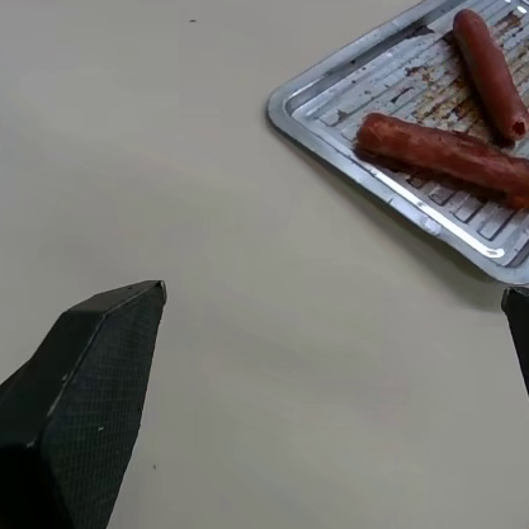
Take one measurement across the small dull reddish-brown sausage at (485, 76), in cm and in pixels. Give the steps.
Physical size ≈ 1.8 cm
Opposite edges: (473, 82), (508, 67)
Size in the image = √((508 − 473)² + (82 − 67)²) = 38 px
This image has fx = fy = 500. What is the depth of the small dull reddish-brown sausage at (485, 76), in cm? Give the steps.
Distance = focal length × physical size / size in the image = 500 × 1.8 / 38 = 23.7 cm
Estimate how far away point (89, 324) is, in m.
0.07
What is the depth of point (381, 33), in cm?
26.4
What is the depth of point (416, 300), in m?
0.18
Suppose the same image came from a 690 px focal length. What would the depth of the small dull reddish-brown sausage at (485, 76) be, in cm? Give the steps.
Distance = focal length × physical size / size in the image = 690 × 1.8 / 38 = 32.7 cm
